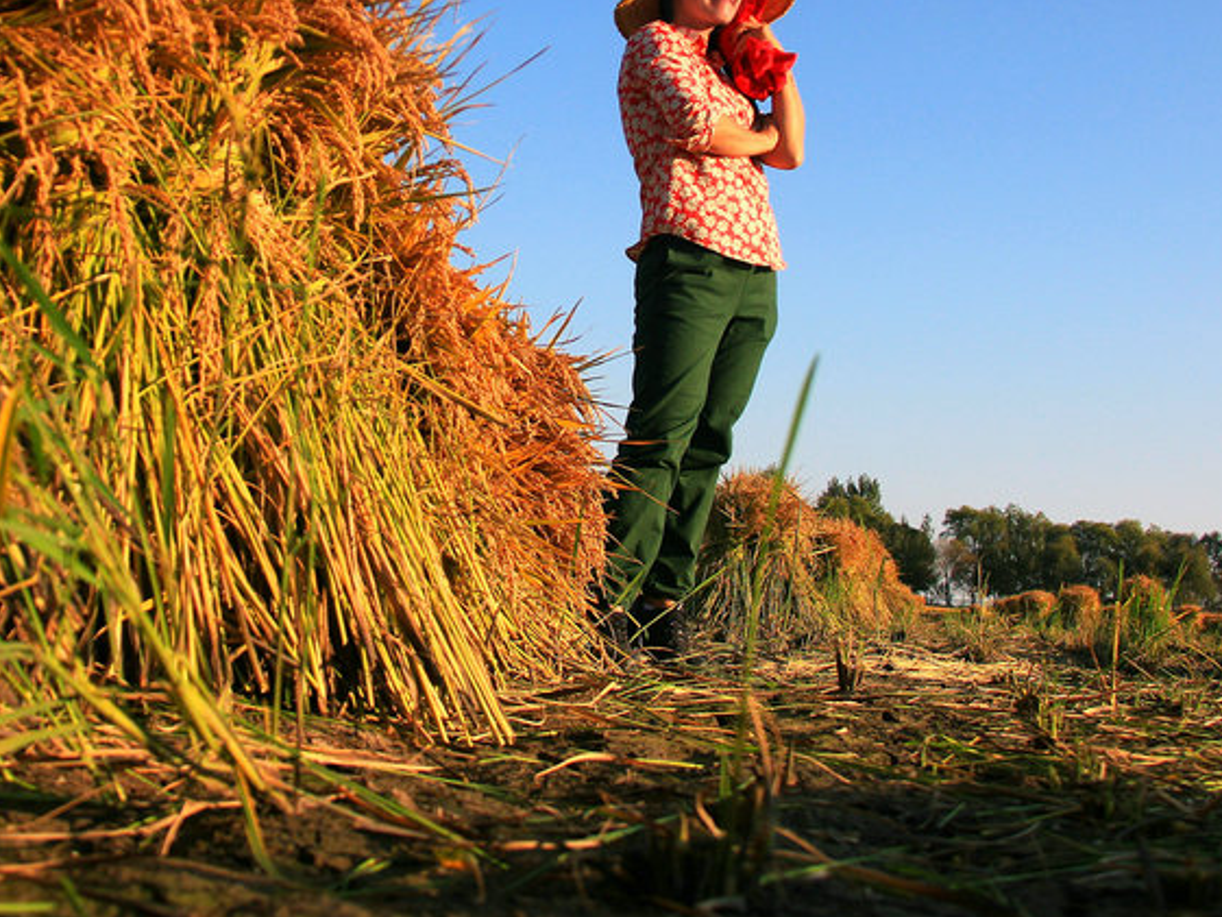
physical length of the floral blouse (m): 0.6
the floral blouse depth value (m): 3.2
